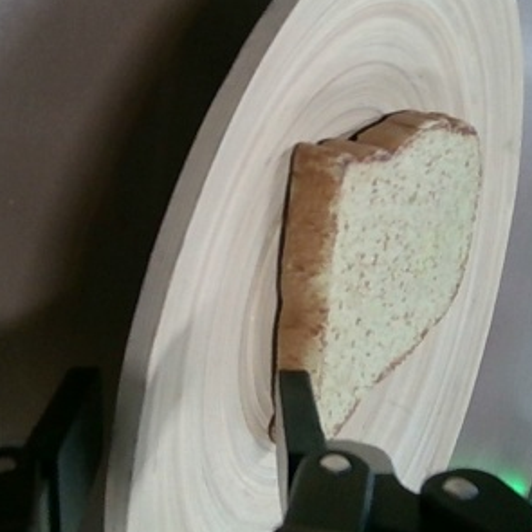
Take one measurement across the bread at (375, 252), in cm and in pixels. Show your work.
True size ~ 11.6 cm
Edges: (357, 402), (393, 114)
Size in pixels = sqrt((393 - 357)**2 + (402 - 114)**2) = 290 px
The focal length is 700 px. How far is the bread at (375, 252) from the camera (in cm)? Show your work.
Distance = focal length * true size / size in pixels = 700 * 11.6 / 290 = 28.0 cm
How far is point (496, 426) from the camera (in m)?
0.767
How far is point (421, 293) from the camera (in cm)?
31.2
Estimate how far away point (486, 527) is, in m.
0.099
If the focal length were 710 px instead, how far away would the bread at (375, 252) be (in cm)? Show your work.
Distance = focal length * true size / size in pixels = 710 * 11.6 / 290 = 28.4 cm
